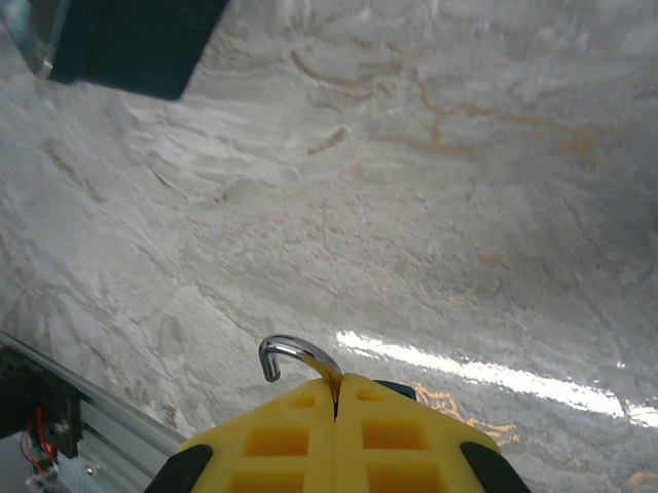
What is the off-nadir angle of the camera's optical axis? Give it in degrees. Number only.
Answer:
36
